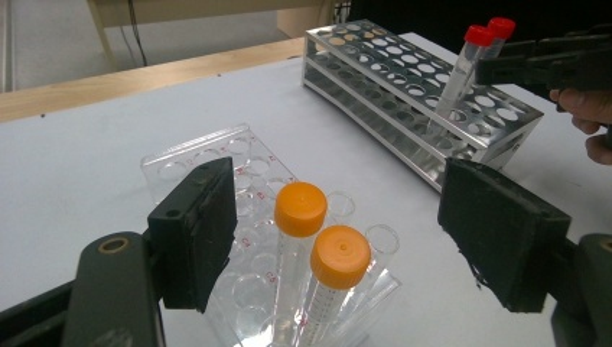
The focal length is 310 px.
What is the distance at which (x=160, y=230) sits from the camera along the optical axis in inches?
2.63

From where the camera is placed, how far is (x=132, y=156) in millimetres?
299

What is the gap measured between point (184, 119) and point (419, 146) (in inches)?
9.98

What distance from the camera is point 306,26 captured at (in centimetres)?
200.9

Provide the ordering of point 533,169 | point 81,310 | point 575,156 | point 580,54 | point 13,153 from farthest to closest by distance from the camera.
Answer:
1. point 575,156
2. point 533,169
3. point 13,153
4. point 580,54
5. point 81,310

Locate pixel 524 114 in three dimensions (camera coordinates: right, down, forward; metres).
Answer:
(0.197, -0.053, 0.280)

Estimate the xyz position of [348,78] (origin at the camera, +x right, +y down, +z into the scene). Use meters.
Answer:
(0.049, -0.109, 0.361)

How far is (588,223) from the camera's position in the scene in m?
0.294

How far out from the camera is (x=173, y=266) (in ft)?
0.228

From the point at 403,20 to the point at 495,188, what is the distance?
55.28 inches

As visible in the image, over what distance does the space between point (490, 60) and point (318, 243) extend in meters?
0.265

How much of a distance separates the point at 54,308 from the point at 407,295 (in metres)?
0.218

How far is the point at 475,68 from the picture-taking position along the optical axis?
29.0 cm

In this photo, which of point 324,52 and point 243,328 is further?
point 324,52

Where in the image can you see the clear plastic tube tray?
[208,155]

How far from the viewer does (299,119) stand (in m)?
0.368

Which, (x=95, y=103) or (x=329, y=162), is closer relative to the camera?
(x=329, y=162)

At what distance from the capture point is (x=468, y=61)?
0.265 metres
